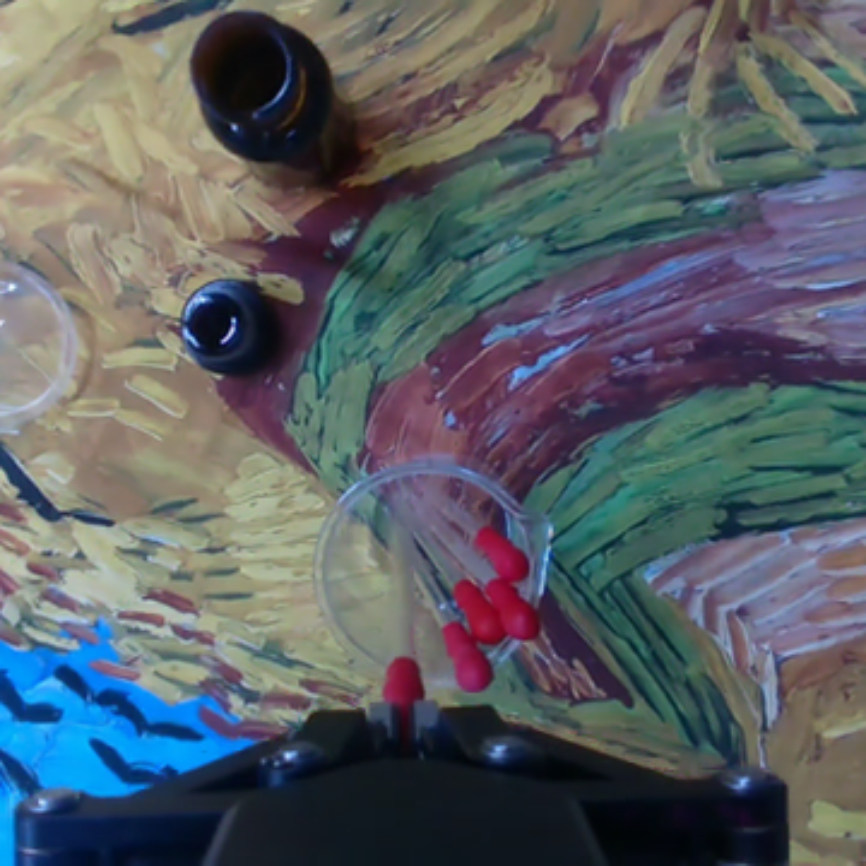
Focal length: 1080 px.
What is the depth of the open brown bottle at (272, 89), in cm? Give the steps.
True span ≈ 5.8 cm
Edges: (190, 75), (334, 101)
Apparent span = √((334 − 190)² + (101 − 75)²) = 146 px
Distance = focal length × true span / apparent span = 1080 × 5.8 / 146 = 42.9 cm
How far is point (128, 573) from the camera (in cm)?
52.2
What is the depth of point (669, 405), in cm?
50.0
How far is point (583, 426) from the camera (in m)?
0.50
